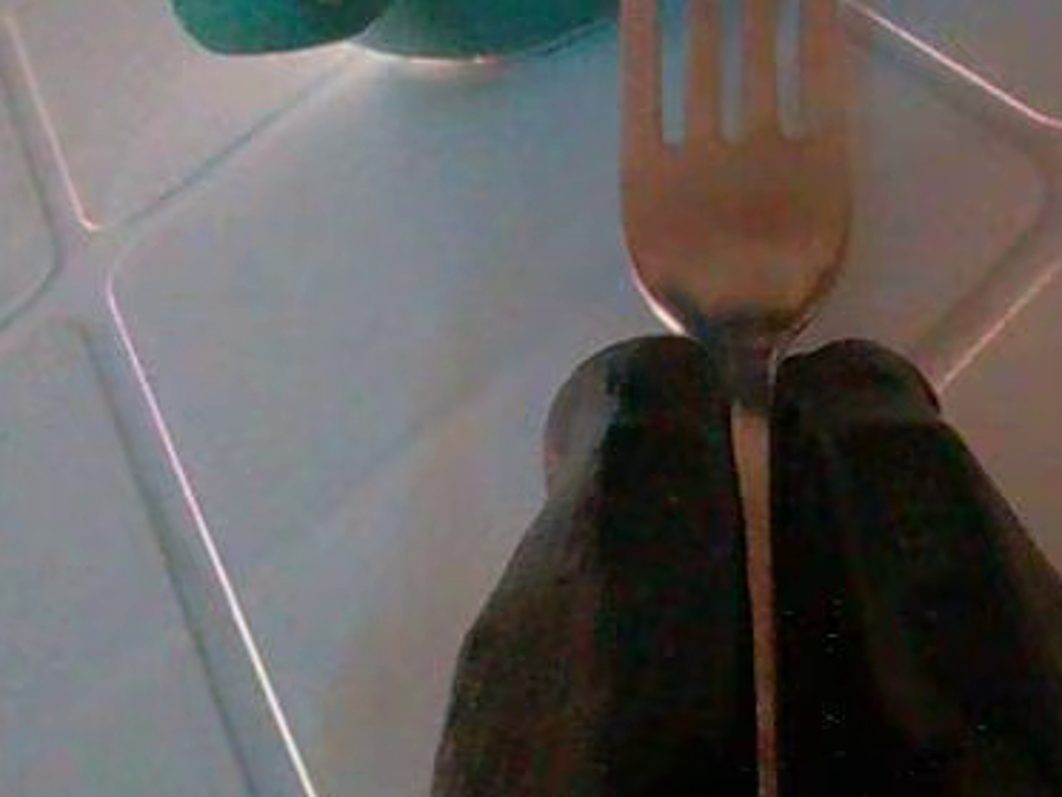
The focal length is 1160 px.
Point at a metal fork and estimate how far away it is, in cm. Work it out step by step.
Pixel: (735, 221)
Endpoints: (641, 287), (830, 285)
Size in the image = √((830 - 641)² + (287 - 285)²) = 189 px
Actual size ≈ 1.9 cm
Distance = focal length × actual size / size in the image = 1160 × 1.9 / 189 = 11.7 cm
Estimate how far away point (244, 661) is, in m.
0.111
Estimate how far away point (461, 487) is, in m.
0.116
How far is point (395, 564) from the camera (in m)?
0.113
